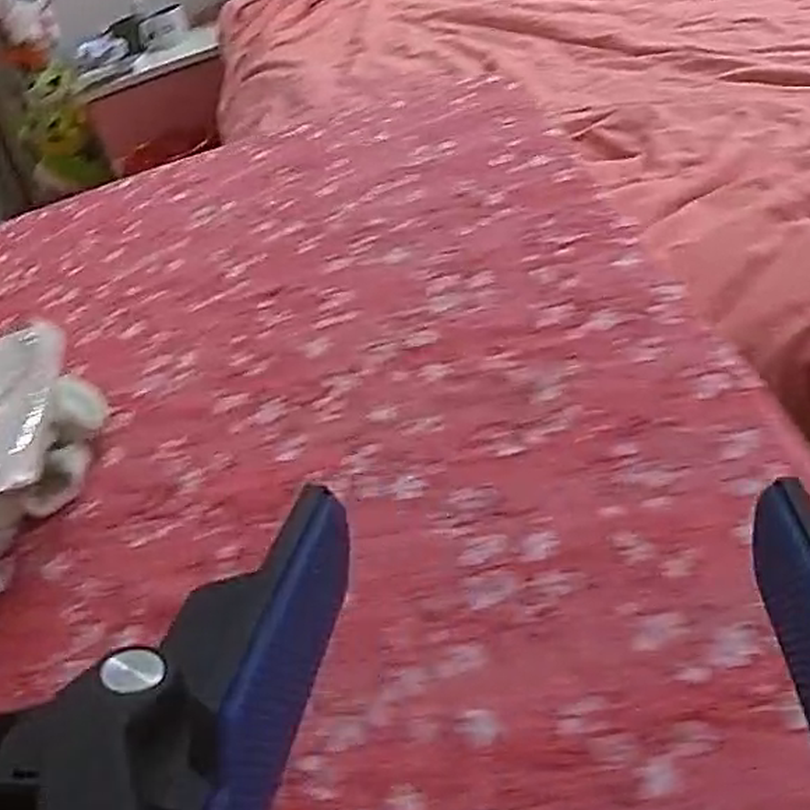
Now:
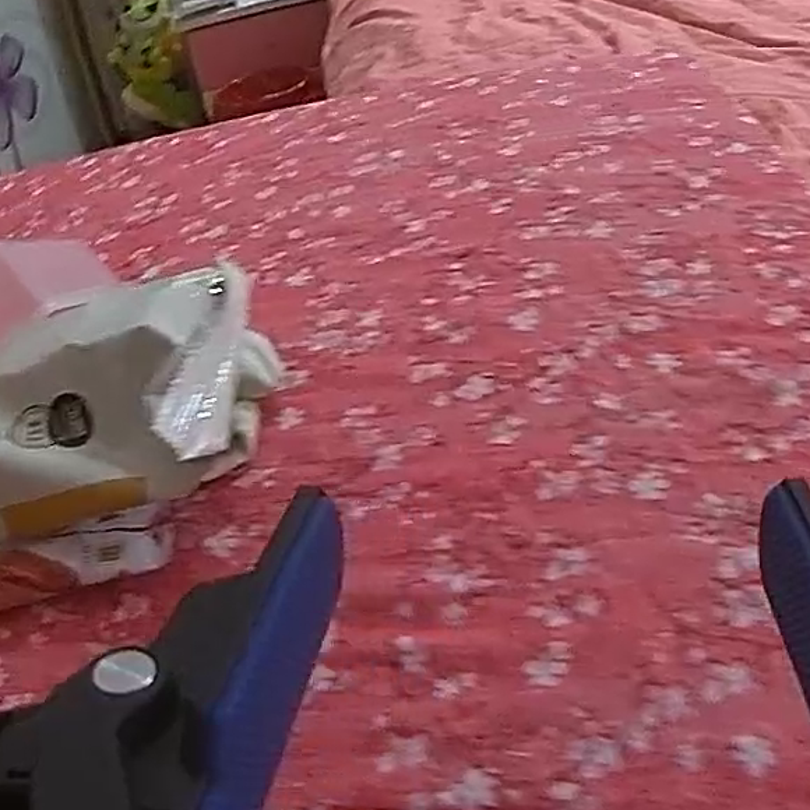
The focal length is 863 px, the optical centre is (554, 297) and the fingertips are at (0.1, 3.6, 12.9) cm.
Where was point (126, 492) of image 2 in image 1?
out of view
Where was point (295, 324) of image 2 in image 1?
[126, 373]
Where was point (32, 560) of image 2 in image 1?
out of view
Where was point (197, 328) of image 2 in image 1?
[12, 381]
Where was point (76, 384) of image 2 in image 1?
out of view
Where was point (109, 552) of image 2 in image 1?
out of view
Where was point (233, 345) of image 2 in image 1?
[45, 393]
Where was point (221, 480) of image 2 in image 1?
[57, 514]
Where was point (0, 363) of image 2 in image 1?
out of view
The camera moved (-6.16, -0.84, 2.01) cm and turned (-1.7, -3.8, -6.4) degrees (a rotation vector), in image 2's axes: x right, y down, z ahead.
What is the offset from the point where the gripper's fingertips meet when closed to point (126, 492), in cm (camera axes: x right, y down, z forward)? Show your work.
Match in image 1: out of view, so can't triangulate
Estimated depth ~ 22.7 cm
Right of the camera ~ -12.6 cm
Down from the camera ~ 5.7 cm
Offset = (right, down, depth) - fingertips = (-12.6, 5.7, 22.7) - (0.1, 3.6, 12.9) = (-12.7, 2.1, 9.8) cm
Between the fingers? no
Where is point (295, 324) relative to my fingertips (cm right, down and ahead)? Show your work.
Match in image 1: (126, 373)
Lens distortion: too large to triangulate
Estimated depth ~ 33.0 cm
Right of the camera ~ -10.2 cm
Down from the camera ~ 1.1 cm
Offset = (right, down, depth) - fingertips = (-10.2, 1.1, 33.0) - (0.1, 3.6, 12.9) = (-10.3, -2.5, 20.1) cm
Between the fingers? no
